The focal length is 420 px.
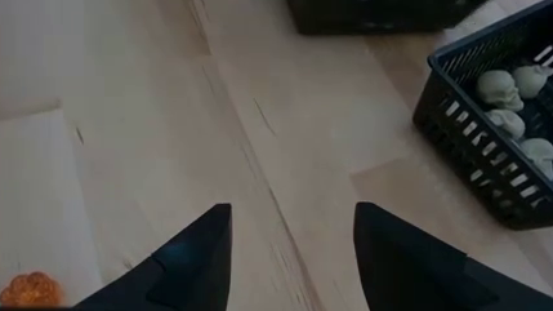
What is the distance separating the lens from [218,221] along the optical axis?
91mm

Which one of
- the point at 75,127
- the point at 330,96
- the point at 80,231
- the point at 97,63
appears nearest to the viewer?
the point at 80,231

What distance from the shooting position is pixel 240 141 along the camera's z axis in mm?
236

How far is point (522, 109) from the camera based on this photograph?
29.5 centimetres

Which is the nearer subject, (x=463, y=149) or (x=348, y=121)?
(x=463, y=149)

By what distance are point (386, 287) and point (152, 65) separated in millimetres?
204

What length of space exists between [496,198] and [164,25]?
0.732ft

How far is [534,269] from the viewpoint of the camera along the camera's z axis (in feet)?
0.784

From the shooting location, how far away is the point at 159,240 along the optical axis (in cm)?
19.8

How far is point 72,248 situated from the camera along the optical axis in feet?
0.614

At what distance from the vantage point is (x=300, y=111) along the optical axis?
255 millimetres

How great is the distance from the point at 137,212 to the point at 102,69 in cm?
9.2

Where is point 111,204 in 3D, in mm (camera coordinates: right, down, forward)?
(-81, 24, 201)

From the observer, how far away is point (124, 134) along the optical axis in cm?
22.1

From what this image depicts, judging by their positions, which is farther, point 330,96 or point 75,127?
point 330,96

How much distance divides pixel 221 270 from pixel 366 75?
224 millimetres

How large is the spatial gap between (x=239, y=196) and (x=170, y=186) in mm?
36

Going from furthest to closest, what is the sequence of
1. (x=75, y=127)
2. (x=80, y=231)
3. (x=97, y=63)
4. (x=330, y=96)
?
(x=330, y=96) > (x=97, y=63) > (x=75, y=127) > (x=80, y=231)

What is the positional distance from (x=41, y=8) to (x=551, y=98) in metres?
0.350

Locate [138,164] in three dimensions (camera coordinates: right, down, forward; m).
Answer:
(-0.072, 0.005, 0.215)

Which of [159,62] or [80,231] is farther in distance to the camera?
[159,62]

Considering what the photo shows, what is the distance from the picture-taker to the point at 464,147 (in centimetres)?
23.8

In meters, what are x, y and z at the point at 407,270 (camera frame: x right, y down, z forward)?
(0.024, 0.021, 0.077)
